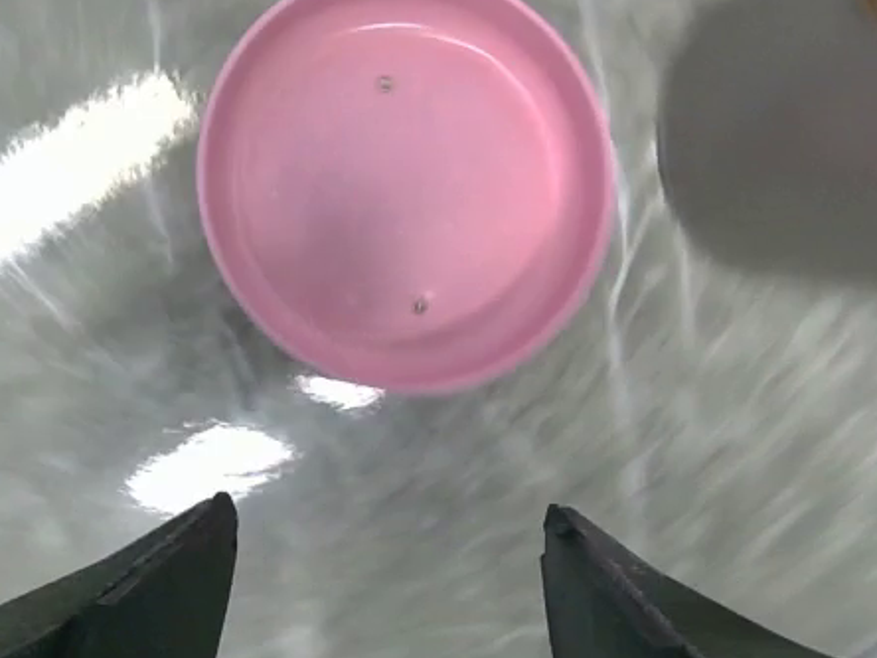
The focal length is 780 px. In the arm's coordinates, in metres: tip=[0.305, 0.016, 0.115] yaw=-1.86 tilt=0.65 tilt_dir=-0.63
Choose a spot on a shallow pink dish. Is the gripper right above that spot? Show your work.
Shallow pink dish: pixel (405, 166)
Where the gripper would land: (323, 395)
Offset right in the image ≈ 0.025 m
Offset up in the image ≈ 0.070 m
Image right, in the arm's axes = (cos(yaw), sin(yaw)) = (cos(-1.86), sin(-1.86)) = (-0.285, -0.958)
Image up, in the arm's axes = (-sin(yaw), cos(yaw)) = (0.958, -0.285)
Move = offset right × image right + offset up × image up = 0.025 × (-0.285, -0.958) + 0.070 × (0.958, -0.285) = (0.060, -0.044) m
Goal = tip + move = (0.305, 0.016) + (0.060, -0.044) = (0.365, -0.028) m
Distance to move = √(0.060² + (-0.044)²) = 0.074 m
Lined up (within 0.02 m)? 0.074 ≥ 0.02, so no
